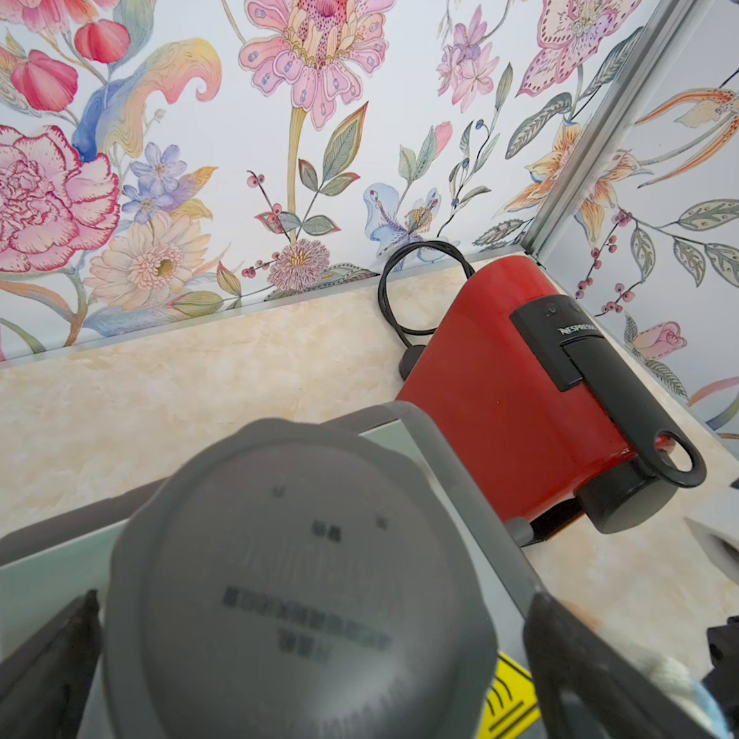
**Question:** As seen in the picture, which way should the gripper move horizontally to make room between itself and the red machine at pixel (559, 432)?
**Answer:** left

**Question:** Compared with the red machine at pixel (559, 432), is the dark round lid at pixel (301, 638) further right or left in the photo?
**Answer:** left

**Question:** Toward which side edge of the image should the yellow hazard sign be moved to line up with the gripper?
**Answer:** left

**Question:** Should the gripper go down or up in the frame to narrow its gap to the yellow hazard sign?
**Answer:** down

